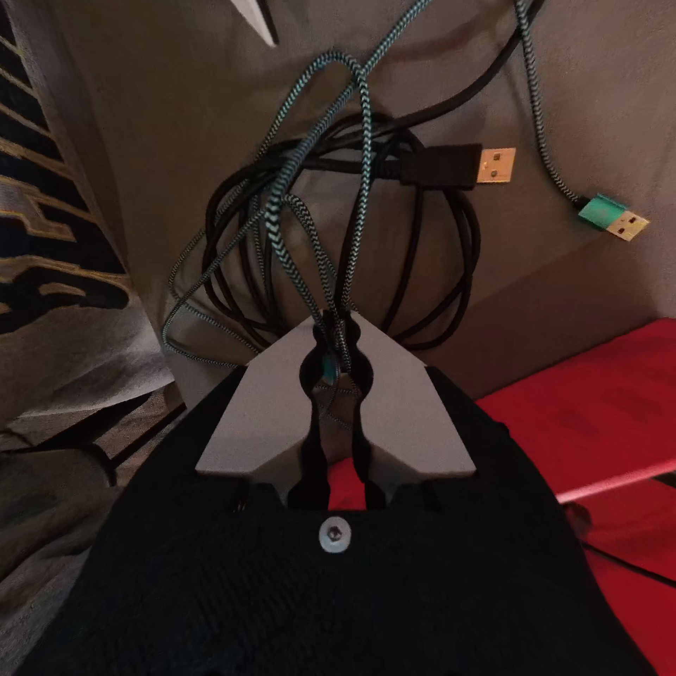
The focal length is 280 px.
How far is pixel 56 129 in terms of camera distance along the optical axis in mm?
188

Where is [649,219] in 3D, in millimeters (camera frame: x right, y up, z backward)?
(177, 67, -161)

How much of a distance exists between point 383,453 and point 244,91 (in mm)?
216

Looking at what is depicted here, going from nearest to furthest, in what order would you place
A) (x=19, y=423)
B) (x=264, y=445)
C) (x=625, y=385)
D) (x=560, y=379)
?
(x=264, y=445) → (x=625, y=385) → (x=560, y=379) → (x=19, y=423)

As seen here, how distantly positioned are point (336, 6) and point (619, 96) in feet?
0.515

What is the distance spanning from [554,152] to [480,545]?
202 millimetres

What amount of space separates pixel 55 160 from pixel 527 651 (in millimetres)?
298

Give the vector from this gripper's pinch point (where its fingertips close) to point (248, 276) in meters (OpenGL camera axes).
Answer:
(-0.064, 0.030, -0.048)

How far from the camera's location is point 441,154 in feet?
0.448

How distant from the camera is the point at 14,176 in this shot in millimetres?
160

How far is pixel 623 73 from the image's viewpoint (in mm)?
145

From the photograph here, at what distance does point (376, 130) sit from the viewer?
155 mm

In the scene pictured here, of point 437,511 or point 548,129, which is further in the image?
point 548,129

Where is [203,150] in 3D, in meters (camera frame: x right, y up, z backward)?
(-0.088, 0.122, -0.185)

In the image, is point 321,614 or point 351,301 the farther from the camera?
point 351,301

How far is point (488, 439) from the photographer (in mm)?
71

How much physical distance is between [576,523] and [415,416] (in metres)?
0.234

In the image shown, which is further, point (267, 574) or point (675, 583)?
point (675, 583)

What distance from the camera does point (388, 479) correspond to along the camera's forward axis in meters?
0.070

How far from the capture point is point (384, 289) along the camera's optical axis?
0.195 metres

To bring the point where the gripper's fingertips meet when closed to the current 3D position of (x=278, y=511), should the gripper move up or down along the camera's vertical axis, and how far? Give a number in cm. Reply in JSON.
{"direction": "down", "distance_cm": 4.7}

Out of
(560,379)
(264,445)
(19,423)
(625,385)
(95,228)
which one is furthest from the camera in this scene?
(19,423)

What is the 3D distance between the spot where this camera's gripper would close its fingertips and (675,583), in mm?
285

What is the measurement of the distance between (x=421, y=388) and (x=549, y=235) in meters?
0.153

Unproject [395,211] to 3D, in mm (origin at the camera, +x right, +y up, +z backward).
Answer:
(37, 80, -180)

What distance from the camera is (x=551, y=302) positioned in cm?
18.2

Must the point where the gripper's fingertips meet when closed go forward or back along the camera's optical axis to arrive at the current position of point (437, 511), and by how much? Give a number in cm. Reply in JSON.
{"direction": "back", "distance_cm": 9.4}
